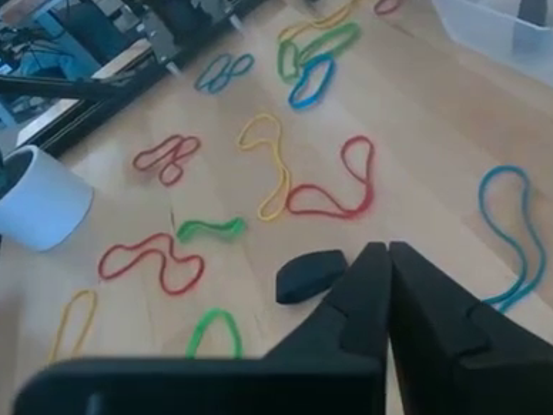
Point (486, 90) is at a depth of 33.6 centimetres.
The camera is separated from point (247, 167) by 44.2 centimetres.
The camera is separated from point (158, 254) by 43.7 centimetres.
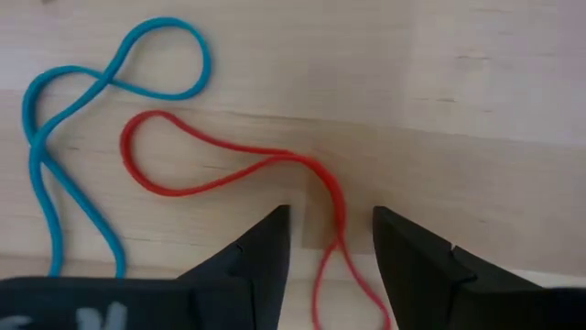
Point (394, 301) is at a depth of 8.6 centimetres.
The camera is separated from point (277, 310) by 8.5 centimetres.
The camera is separated from point (84, 92) by 9.9 centimetres.
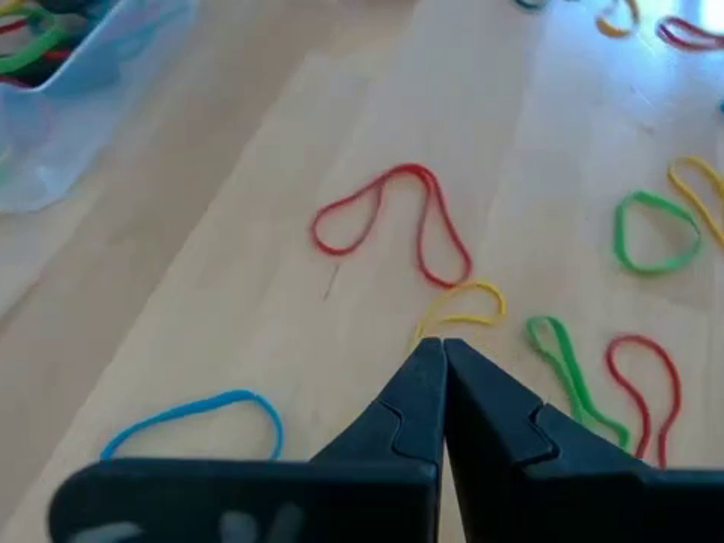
Point (42, 490) is at a depth of 19.0 centimetres.
The camera is separated from point (611, 230) by 28.5 centimetres.
The camera is separated from point (297, 213) by 25.9 centimetres.
